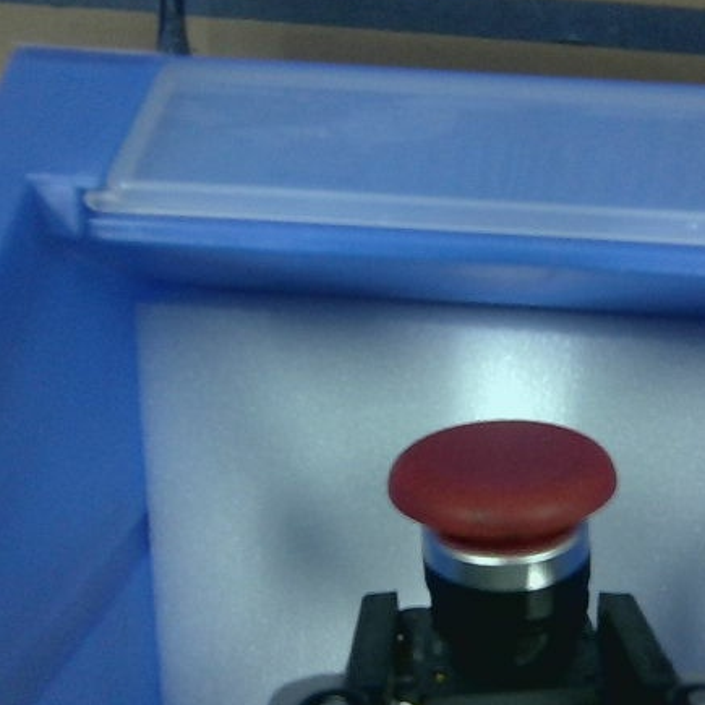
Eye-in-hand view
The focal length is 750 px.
Where along the depth axis is the red button @ [495, 485], counting from the camera? Approximately 13.1 cm.
What's the end-to-end length of the red button @ [495, 485]? Around 4.1 cm, longest side.
